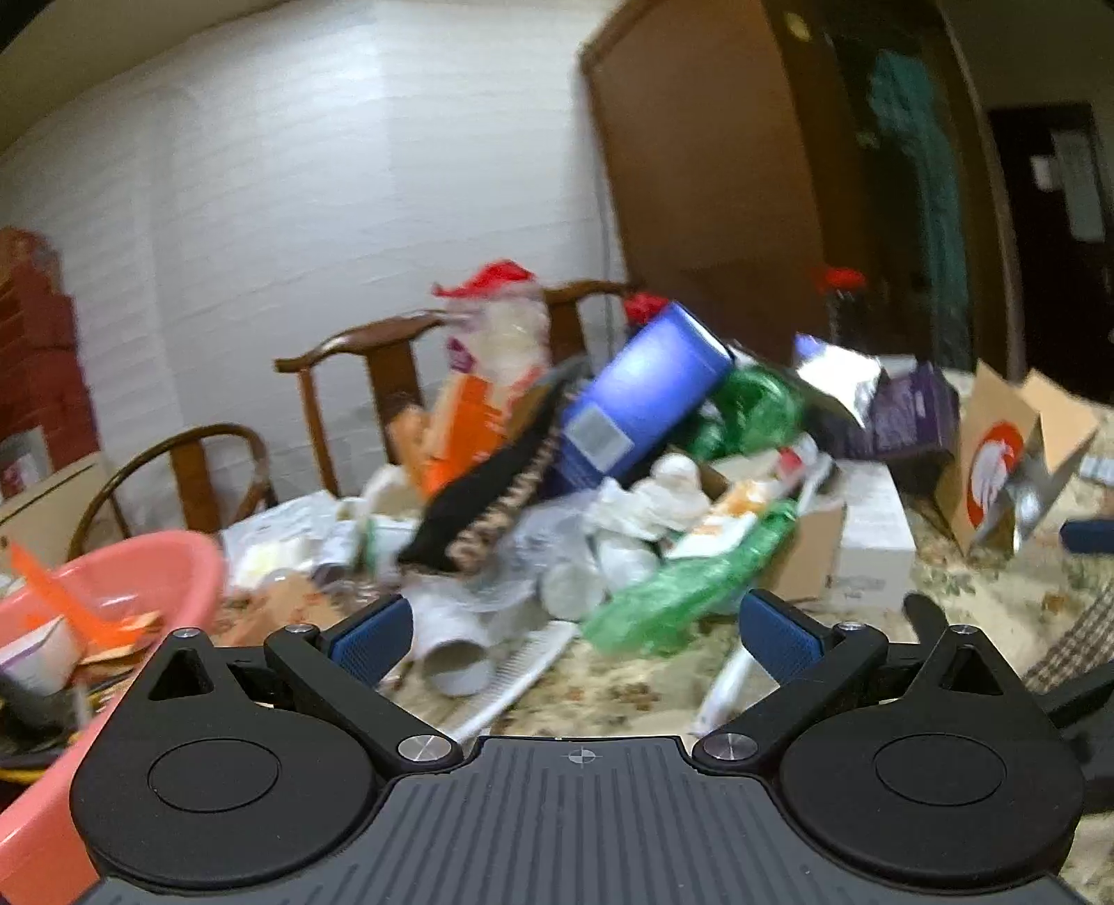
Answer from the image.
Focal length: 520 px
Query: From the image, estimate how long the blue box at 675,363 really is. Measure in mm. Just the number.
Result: 147
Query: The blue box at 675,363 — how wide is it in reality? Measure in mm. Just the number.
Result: 62
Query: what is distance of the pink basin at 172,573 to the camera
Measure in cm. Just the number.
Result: 26.0
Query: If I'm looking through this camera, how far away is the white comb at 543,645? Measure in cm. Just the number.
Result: 26.3
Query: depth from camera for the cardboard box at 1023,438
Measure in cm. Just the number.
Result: 20.8
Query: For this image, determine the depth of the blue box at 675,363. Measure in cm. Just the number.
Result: 33.8
